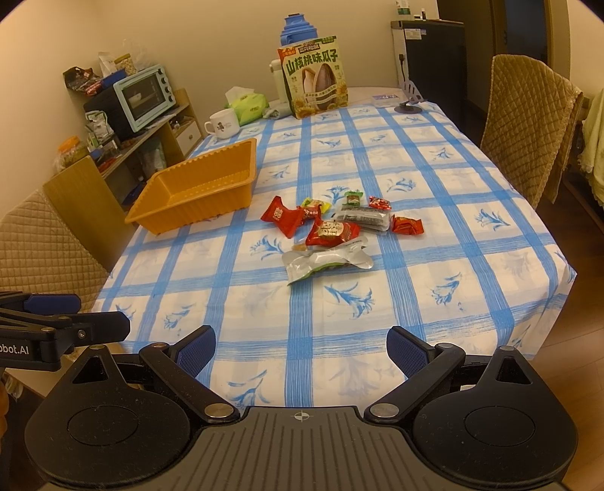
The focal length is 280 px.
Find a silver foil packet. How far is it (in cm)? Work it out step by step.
Position in the image: (301, 263)
Edges: (285, 269), (365, 252)
Size in pixels = sqrt((365 - 285)^2 + (269 - 252)^2) = 82 px
True size ≈ 10.7 cm
Depth = focal length * true size / size in pixels = 280 * 10.7 / 82 = 36.5 cm
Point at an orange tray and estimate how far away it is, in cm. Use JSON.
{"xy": [183, 190], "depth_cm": 63.6}
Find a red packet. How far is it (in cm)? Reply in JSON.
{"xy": [288, 220], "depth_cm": 43.1}
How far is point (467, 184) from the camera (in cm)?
43.7
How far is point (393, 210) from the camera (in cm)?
42.6
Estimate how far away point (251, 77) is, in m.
1.338
